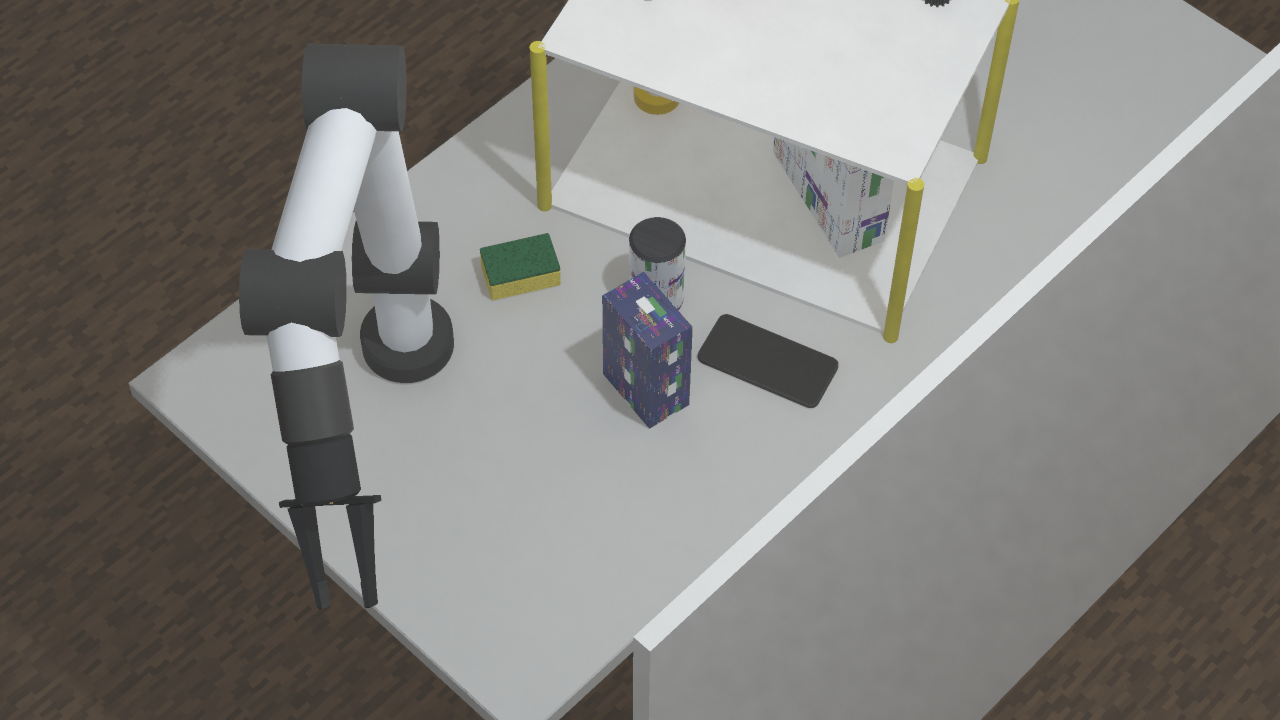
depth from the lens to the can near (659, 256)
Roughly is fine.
The camera is 2.7 metres from the can near (659, 256).
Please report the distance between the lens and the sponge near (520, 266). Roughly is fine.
The depth is 2.8 metres.
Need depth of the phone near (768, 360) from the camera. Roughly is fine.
Approximately 2.8 metres.
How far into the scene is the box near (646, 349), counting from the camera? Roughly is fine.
The depth is 2.6 metres.
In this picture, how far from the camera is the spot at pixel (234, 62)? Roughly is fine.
3.9 metres from the camera.
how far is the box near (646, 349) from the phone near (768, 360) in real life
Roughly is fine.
Close to 0.2 metres.
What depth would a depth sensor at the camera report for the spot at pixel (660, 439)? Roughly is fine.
It's 2.7 metres away.
